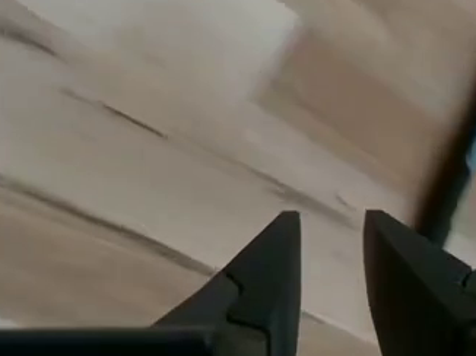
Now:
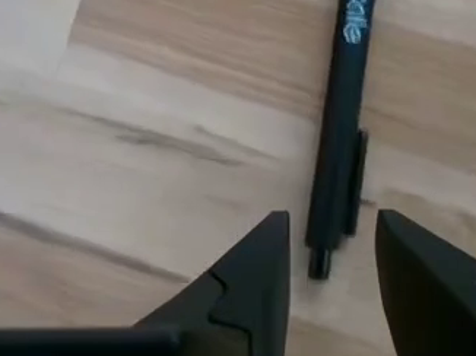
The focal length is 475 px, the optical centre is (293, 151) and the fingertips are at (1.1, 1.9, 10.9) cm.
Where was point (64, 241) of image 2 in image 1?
[201, 269]
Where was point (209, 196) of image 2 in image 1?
[335, 253]
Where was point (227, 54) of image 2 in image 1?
[371, 143]
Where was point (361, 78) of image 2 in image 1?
[463, 190]
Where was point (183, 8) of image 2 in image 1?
[350, 98]
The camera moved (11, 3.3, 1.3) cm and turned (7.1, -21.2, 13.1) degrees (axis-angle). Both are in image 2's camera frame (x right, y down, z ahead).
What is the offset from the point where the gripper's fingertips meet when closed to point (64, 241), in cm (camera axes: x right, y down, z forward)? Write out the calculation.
Match in image 1: (201, 269)
Lens distortion: small
Corrected for the turn = (201, 269) rotated by (-7.1, 21.2, -13.1) degrees = (415, 333)
Parallax in x = 415 - 64 = 351 px
Pixels from centre = 415 - 293 = 122 px
Depth = (focal length * move right - pixels from centre * move ahead) / parallax = (475 * 11 - 122 * 1.3) / 351 = (5225 - 158.6) / 351 = 5066.4 / 351 = 14.4 cm
Right of the camera = (x - centre x) * depth / focal length = (64 - 293) * 14.4 / 475 = -6.9 cm
Down from the camera = (y - centre y) * depth / focal length = (241 - 151) * 14.4 / 475 = 2.7 cm
Offset = (right, down, depth) - fingertips = (-6.9, 2.7, 14.4) - (1.1, 1.9, 10.9) = (-8.0, 0.8, 3.5) cm
Between the fingers? no
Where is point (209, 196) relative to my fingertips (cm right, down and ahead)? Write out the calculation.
Match in image 1: (335, 253)
Lens distortion: small
Corrected for the turn = (335, 253) rotated by (-7.1, 21.2, -13.1) degrees = (566, 297)
Parallax in x = 566 - 209 = 357 px
Pixels from centre = 566 - 293 = 273 px
Depth = (focal length * move right - pixels from centre * move ahead) / parallax = (475 * 11 - 273 * 1.3) / 357 = (5225 - 354.9) / 357 = 4870.1 / 357 = 13.6 cm
Right of the camera = (x - centre x) * depth / focal length = (209 - 293) * 13.6 / 475 = -2.4 cm
Down from the camera = (y - centre y) * depth / focal length = (196 - 151) * 13.6 / 475 = 1.3 cm
Offset = (right, down, depth) - fingertips = (-2.4, 1.3, 13.6) - (1.1, 1.9, 10.9) = (-3.5, -0.6, 2.7) cm
Between the fingers? no
